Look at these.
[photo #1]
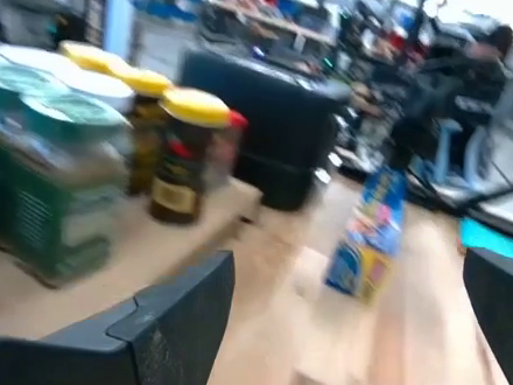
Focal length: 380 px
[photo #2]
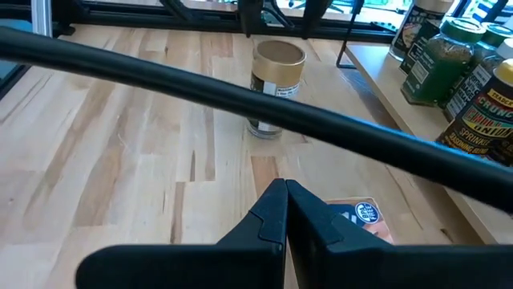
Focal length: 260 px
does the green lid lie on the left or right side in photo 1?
left
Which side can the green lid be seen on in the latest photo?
right
